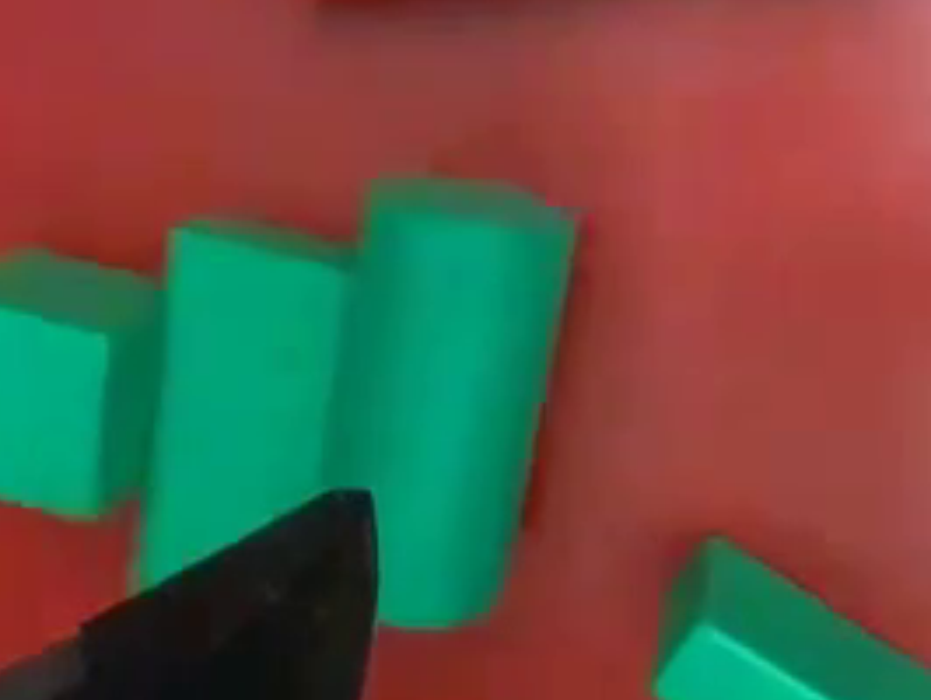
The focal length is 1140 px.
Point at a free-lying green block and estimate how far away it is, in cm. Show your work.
Position in the image: (257, 278)
Endpoints: (164, 402), (327, 420)
Apparent span = √((327 − 164)² + (420 − 402)²) = 164 px
Actual span ≈ 2.3 cm
Depth = focal length × actual span / apparent span = 1140 × 2.3 / 164 = 16.0 cm
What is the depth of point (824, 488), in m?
0.177
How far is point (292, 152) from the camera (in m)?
0.175
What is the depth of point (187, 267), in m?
0.151
